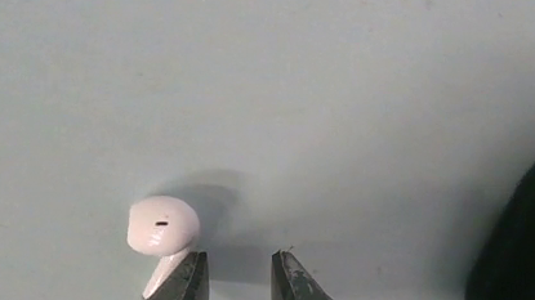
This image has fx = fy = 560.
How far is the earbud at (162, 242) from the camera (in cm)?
13.8
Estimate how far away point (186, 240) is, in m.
0.14
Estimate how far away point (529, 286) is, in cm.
15.0
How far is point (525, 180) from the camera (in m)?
0.15
